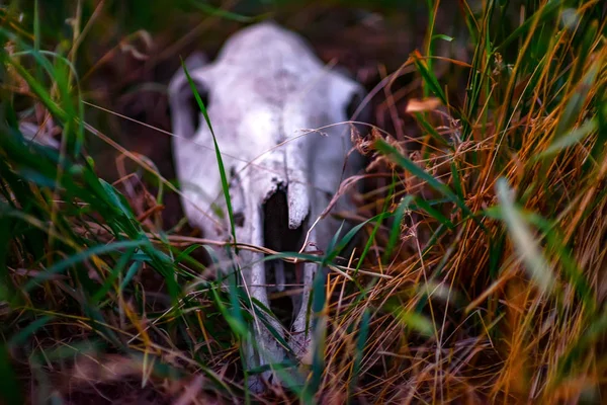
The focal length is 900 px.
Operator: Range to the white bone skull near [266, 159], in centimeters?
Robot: 47.7 centimeters
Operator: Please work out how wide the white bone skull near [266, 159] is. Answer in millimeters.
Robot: 104 millimeters
